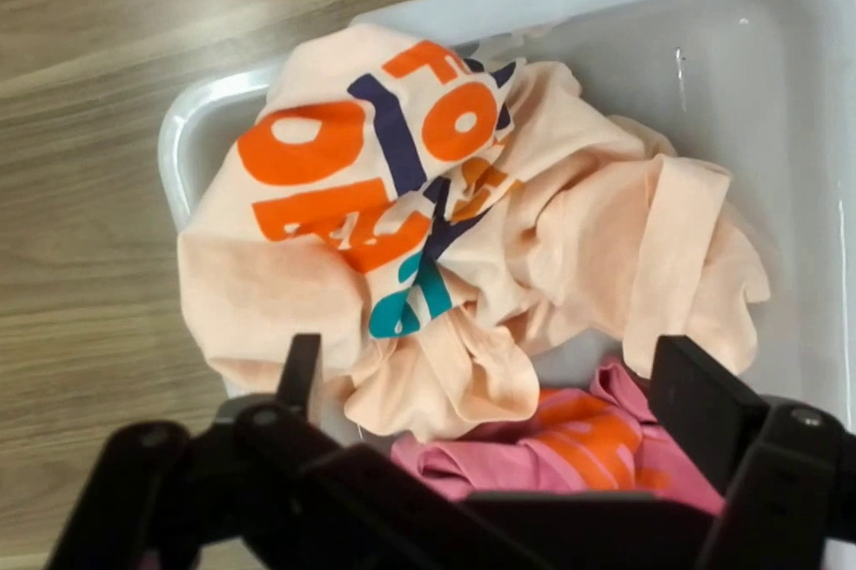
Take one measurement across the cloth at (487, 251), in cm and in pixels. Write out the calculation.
Physical span ≈ 23.6 cm
Opposite edges: (204, 195), (747, 304)
Span in the image = √((747 - 204)² + (304 - 195)²) = 554 px
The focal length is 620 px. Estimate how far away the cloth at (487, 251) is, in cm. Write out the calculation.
Distance from the camera = focal length × physical span / span in the image = 620 × 23.6 / 554 = 26.4 cm
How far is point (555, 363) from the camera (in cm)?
36.5
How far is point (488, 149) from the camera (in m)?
0.271
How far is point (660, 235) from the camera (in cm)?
26.2
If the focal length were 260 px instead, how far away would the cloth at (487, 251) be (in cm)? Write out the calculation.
Distance from the camera = focal length × physical span / span in the image = 260 × 23.6 / 554 = 11.1 cm
